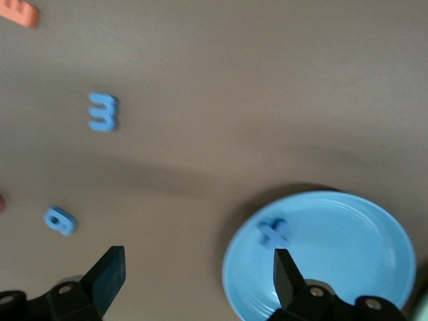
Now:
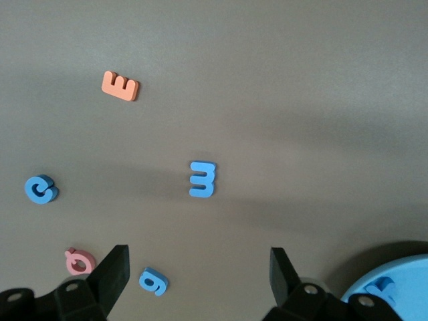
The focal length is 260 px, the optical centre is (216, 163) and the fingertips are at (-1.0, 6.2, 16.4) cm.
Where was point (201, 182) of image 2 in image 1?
[101, 115]
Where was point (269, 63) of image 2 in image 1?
out of view
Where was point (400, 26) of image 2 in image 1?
out of view
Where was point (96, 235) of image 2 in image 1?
out of view
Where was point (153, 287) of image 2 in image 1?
[60, 226]
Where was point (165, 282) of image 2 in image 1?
[72, 222]
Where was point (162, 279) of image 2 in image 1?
[68, 219]
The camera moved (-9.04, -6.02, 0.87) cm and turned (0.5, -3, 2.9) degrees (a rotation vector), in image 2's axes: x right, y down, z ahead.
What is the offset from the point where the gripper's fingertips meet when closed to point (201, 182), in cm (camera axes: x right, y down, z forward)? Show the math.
In image 1: (101, 115)
Lens distortion: small
Without the rotation = (101, 115) rotated by (-0.5, 3, -2.9) degrees = (115, 124)
Parallax in x = 115 − 201 = -86 px
Pixels from centre = 115 − 216 = -101 px
Depth = (focal length × move right − pixels from centre × move ahead) / parallax = (260 × (-9.04) − (-101) × 0.87) / (-86) = (-2350.4 − (-87.87)) / (-86) = -2262.53 / (-86) = 26.3 cm
Right of the camera = (x − centre x) × depth / focal length = (201 − 216) × 26.3 / 260 = -1.5 cm
Down from the camera = (y − centre y) × depth / focal length = (182 − 163) × 26.3 / 260 = 1.9 cm
Offset = (right, down, depth) − fingertips = (-1.5, 1.9, 26.3) − (-1.0, 6.2, 16.4) = (-0.5, -4.3, 9.9) cm
Between the fingers? no
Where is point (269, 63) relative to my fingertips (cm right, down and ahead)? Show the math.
In image 1: out of view, so can't triangulate
Depth by eye ≈ 23.1 cm
Right of the camera = (x − centre x) × depth / focal length = (269 − 216) × 23.1 / 260 = 4.7 cm
Down from the camera = (y − centre y) × depth / focal length = (63 − 163) × 23.1 / 260 = -8.9 cm
Offset = (right, down, depth) − fingertips = (4.7, -8.9, 23.1) − (-1.0, 6.2, 16.4) = (5.7, -15.1, 6.7) cm
Between the fingers? no
